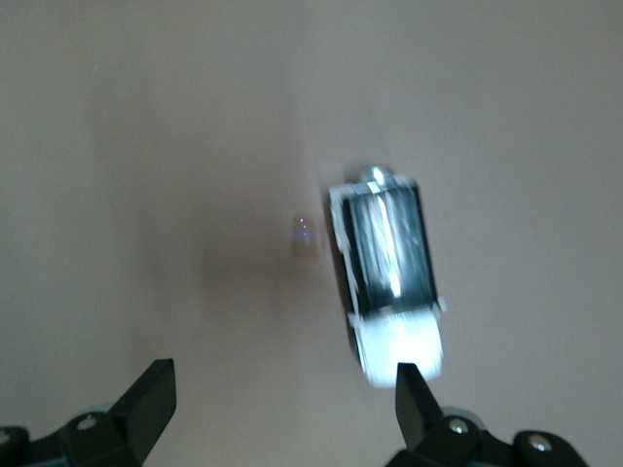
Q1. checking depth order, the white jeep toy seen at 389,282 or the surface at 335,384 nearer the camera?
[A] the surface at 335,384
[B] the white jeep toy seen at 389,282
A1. B

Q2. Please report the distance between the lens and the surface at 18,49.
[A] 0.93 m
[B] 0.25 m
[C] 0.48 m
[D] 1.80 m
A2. B

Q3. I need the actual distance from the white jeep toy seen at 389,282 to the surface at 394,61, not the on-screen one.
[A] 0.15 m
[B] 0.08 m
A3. A

